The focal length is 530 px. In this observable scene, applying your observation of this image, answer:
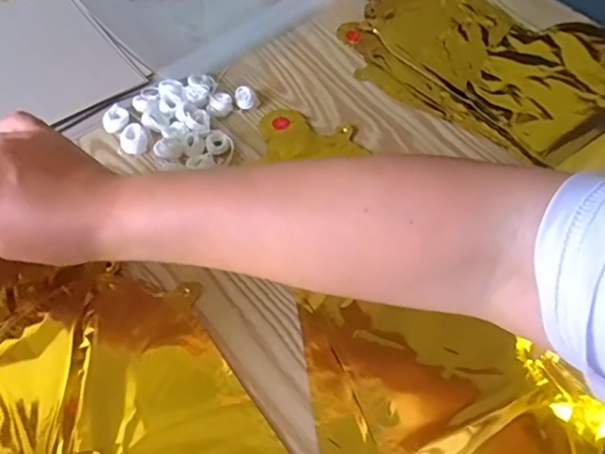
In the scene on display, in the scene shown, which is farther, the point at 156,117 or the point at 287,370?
the point at 156,117

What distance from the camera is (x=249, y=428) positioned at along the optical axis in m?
0.328

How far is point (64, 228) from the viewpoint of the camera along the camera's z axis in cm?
28.7

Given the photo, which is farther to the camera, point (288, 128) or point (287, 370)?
point (288, 128)

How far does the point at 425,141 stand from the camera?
1.546ft

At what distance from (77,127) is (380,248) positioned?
0.323 meters

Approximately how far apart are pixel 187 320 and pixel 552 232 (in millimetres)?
239

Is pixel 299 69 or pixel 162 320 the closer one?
pixel 162 320

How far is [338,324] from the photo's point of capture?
0.369 meters

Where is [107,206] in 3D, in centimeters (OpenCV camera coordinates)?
(-10.4, -1.1, 28.6)

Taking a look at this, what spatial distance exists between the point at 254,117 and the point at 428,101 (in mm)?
166

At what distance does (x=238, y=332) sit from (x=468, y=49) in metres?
0.373

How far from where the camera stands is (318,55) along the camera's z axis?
0.524 metres

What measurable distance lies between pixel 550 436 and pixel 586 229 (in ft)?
0.741

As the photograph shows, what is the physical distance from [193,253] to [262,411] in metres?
0.116

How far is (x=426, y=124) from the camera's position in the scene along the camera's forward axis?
48.3 cm

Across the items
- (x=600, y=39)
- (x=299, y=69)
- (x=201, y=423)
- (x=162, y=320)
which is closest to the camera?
(x=201, y=423)

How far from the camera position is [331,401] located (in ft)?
1.129

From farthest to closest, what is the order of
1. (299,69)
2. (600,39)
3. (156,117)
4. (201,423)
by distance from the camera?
(600,39), (299,69), (156,117), (201,423)

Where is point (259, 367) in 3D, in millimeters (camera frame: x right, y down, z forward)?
(-28, 93, 352)

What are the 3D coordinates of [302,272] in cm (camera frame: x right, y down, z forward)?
(0.0, 2.3, 27.1)

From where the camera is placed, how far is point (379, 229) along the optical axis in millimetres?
246

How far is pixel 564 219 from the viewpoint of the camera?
0.734ft
